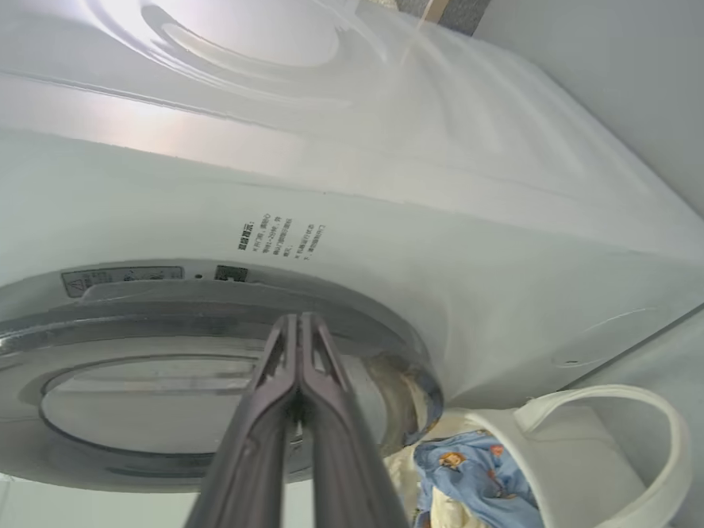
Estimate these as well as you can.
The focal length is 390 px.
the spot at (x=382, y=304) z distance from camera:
29.2 cm
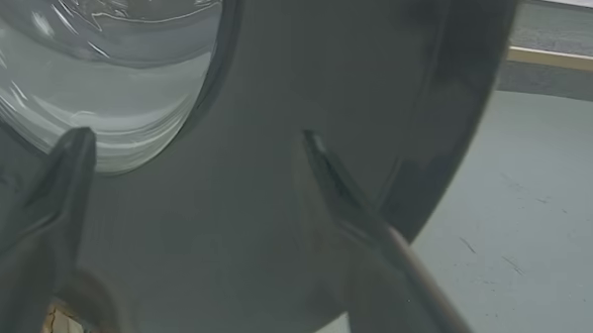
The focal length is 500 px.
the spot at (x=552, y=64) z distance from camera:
127.2 cm
